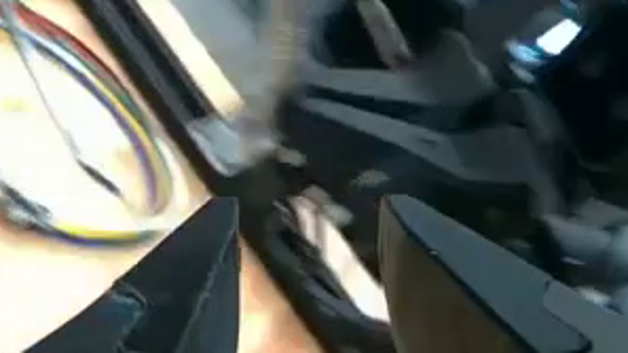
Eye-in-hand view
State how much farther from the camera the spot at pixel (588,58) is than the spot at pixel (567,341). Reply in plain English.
About 16.7 cm.
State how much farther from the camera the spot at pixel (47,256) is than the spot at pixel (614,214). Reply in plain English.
About 19.1 cm.
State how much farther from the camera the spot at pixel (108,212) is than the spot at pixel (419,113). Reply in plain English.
About 27.8 cm.
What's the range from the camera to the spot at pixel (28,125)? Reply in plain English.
It's about 47.8 cm away.
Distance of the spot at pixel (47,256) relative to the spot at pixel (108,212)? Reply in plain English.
Just about 7.7 cm.
